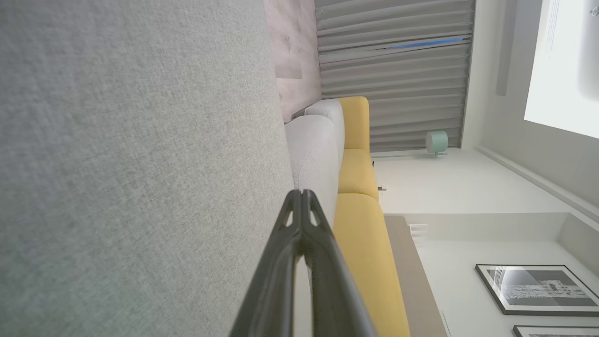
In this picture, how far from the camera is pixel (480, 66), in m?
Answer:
2.901 meters
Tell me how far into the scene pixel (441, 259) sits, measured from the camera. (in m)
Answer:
1.789 meters
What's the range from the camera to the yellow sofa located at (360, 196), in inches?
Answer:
67.2 inches
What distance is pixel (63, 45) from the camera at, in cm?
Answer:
8.3 centimeters
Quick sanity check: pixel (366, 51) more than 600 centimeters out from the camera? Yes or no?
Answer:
No
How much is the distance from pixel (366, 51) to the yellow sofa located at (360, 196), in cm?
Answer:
244.6 centimeters
